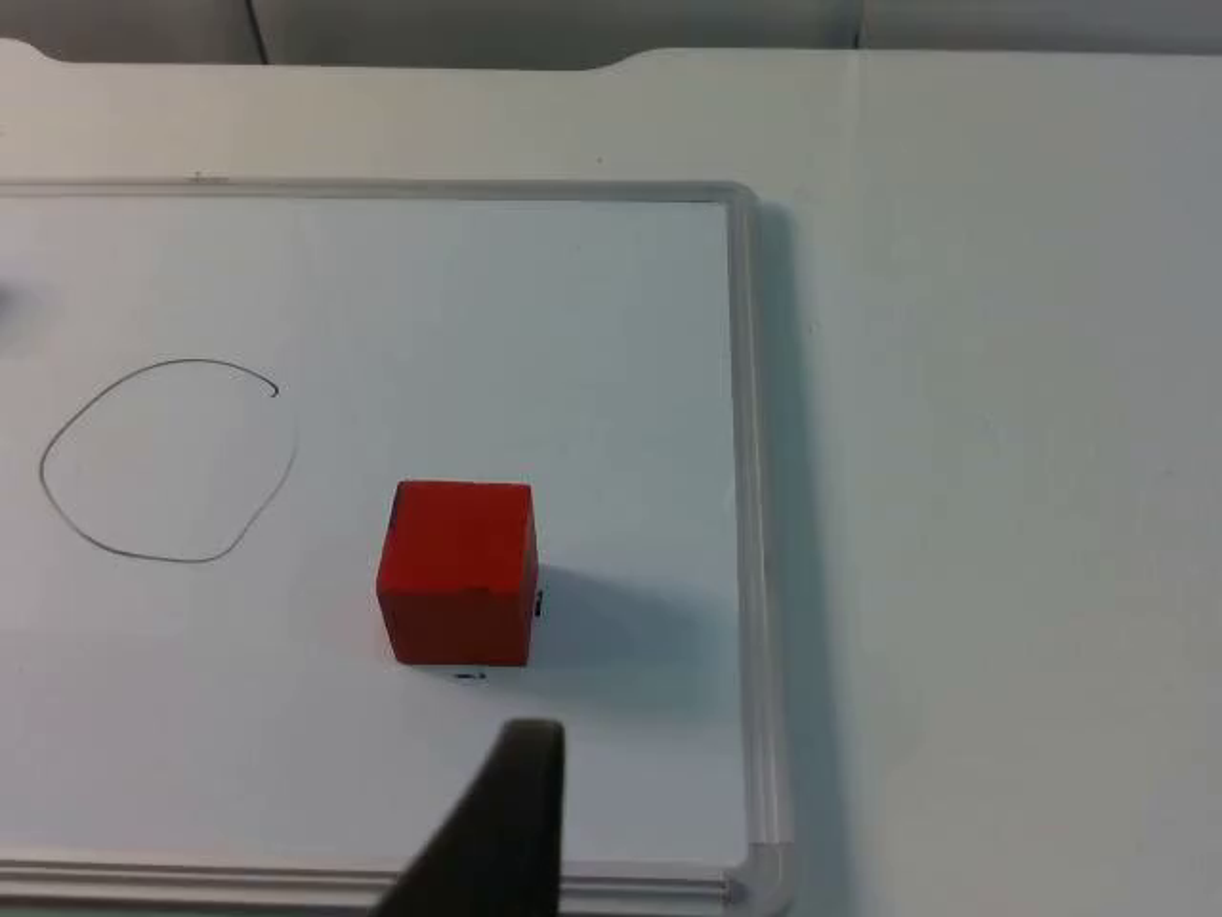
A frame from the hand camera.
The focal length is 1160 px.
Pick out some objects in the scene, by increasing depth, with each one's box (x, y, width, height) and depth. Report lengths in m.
1. red cube: [376, 481, 162, 186]; 0.393 m
2. whiteboard: [0, 189, 758, 686]; 0.526 m

